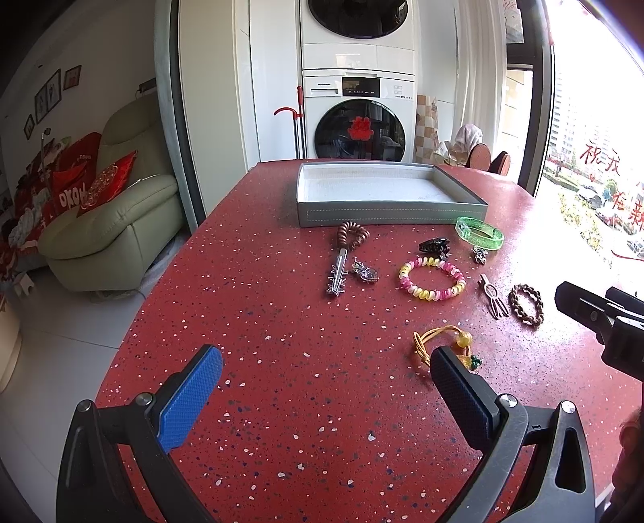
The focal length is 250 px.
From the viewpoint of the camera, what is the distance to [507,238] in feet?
1.006

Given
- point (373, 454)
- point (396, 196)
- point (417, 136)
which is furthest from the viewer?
point (417, 136)

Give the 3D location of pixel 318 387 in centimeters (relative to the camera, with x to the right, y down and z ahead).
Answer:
(-0.5, 7.8, 16.0)

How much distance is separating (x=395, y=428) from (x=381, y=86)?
1375 mm

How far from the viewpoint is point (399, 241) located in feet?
0.974

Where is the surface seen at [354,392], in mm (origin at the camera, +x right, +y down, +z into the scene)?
(21, 80, 157)

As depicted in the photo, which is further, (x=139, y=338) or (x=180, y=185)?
(x=180, y=185)

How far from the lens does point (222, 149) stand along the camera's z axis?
3.040 feet

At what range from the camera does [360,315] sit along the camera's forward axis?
21.0cm

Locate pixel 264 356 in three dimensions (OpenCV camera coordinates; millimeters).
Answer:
(-47, 63, 182)

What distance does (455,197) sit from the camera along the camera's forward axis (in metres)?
0.401

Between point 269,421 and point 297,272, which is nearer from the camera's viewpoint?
point 269,421

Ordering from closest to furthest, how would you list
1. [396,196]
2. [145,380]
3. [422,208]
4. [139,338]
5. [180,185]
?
1. [145,380]
2. [139,338]
3. [422,208]
4. [396,196]
5. [180,185]

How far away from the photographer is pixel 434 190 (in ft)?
1.389

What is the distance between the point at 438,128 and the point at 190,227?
1550 millimetres

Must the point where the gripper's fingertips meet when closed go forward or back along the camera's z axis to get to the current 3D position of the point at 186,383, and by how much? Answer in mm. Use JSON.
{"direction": "back", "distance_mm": 55}

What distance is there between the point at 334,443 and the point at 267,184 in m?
0.470

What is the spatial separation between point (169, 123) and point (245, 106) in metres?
0.362

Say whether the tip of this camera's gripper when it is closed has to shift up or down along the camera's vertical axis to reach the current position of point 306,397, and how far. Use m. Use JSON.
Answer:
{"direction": "down", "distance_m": 0.048}

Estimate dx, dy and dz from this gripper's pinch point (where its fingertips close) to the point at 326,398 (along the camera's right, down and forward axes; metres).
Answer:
(0.001, 0.048, 0.023)

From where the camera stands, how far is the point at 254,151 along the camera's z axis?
3.728 feet

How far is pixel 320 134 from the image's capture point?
3.803 feet

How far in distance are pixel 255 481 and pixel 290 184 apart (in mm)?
474

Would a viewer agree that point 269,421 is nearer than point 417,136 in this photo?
Yes

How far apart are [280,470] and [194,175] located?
121.0 cm

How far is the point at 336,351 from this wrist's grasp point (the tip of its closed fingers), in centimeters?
5.8

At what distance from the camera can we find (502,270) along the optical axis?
248 mm
